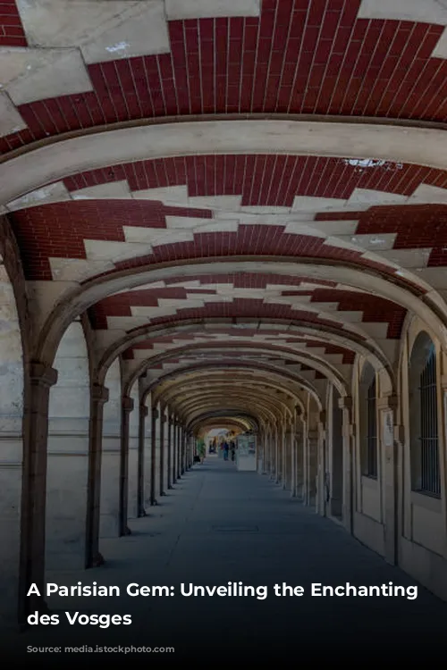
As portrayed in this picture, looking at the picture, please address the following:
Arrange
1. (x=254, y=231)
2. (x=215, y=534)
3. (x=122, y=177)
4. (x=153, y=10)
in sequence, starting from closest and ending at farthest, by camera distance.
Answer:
(x=153, y=10) < (x=122, y=177) < (x=254, y=231) < (x=215, y=534)

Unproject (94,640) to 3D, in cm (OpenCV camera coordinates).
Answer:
(-133, 316, 782)

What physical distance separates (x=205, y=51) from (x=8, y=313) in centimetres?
497

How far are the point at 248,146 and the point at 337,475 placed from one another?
15387 millimetres

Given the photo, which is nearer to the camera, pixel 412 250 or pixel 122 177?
pixel 122 177

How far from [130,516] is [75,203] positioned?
1366 centimetres

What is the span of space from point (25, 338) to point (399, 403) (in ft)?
22.3

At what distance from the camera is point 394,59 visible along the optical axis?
15.1 feet

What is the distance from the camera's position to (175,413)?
120 feet

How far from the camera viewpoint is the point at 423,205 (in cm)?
753

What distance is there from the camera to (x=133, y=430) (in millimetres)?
20188

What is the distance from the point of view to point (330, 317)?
523 inches

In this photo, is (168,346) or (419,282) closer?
(419,282)

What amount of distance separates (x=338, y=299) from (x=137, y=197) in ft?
19.8

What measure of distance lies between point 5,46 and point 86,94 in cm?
65

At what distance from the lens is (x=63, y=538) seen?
12.1 metres

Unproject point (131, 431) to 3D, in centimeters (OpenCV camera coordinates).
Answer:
(-244, 259, 2022)

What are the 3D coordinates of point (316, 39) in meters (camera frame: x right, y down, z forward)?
(0.54, -1.71, 4.40)

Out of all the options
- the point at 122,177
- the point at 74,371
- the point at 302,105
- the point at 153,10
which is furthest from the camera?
the point at 74,371

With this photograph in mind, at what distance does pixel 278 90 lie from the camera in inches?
193

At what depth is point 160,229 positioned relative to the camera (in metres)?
8.35

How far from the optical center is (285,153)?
5.69 m
